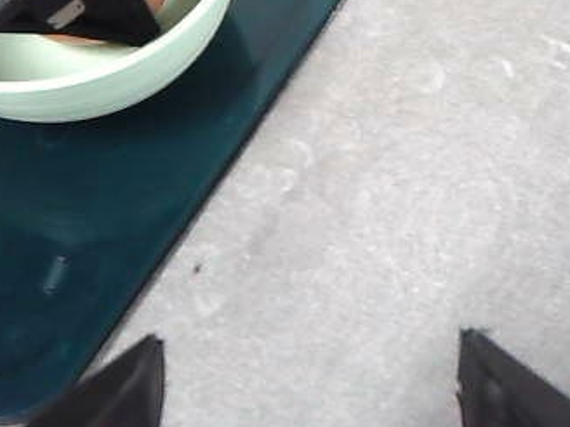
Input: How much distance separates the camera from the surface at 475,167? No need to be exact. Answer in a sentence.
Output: The surface at 475,167 appears at a camera distance of 289 mm.
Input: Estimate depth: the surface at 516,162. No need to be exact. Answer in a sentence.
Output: The surface at 516,162 lies at roughly 290 mm from the camera.
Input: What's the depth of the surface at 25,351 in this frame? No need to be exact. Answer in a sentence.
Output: The distance between the lens and the surface at 25,351 is 259 mm.
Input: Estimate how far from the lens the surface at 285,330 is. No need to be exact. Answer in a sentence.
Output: The z-distance from the camera to the surface at 285,330 is 265 mm.
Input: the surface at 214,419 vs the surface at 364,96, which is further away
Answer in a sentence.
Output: Seen from the camera, of the surface at 214,419 and the surface at 364,96 the further one is the surface at 364,96.
